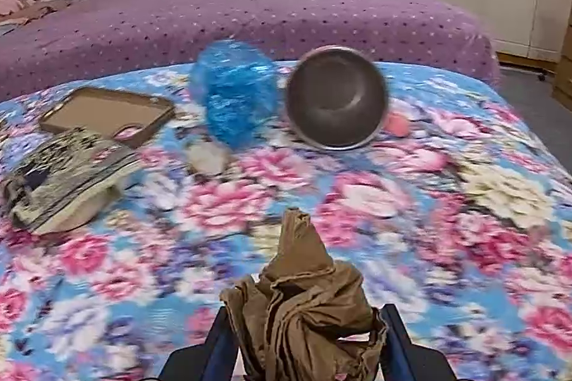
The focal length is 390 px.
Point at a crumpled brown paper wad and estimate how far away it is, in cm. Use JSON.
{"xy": [303, 324], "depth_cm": 9.0}
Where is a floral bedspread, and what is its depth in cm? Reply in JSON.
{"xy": [432, 211], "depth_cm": 23.6}
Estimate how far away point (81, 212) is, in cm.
21.9
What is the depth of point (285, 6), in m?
0.906
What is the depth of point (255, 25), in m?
0.857
